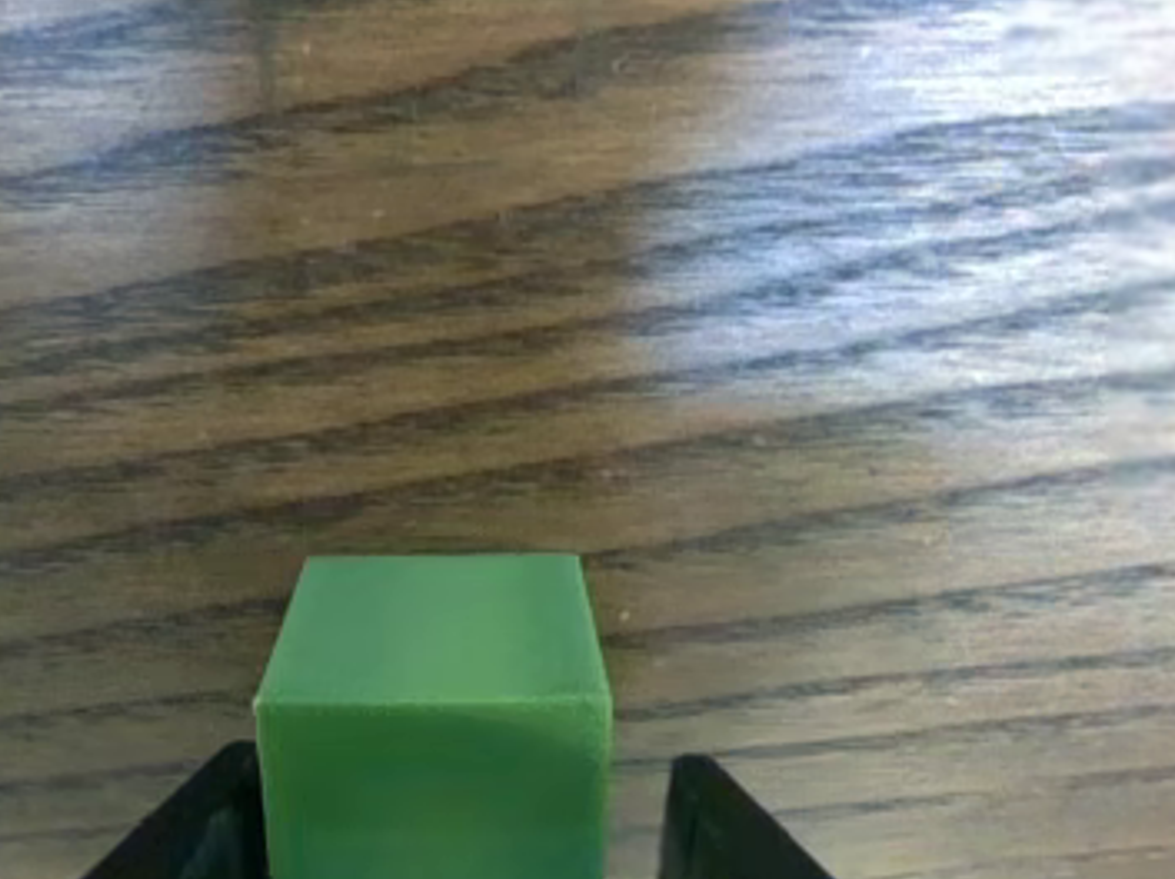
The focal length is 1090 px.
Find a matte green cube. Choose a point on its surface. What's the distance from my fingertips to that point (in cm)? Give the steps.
Where the fingertips would meet: at (468, 809), depth ≈ 9.9 cm
Matte green cube: at (437, 684), depth ≈ 8.1 cm
Ahead = object depth - fingertip depth = 8.1 - 9.9 = -1.8 cm
Right of the fingertips ≈ -0.2 cm
Down from the fingertips ≈ -1.5 cm
Straight-line distance = sqrt(ahead^2 + right^2 + down^2) = sqrt((-1.8)^2 + (-0.2)^2 + (-1.5)^2) = 2.4 cm
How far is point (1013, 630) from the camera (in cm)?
10.6
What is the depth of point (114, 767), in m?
0.111
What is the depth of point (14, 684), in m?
0.107
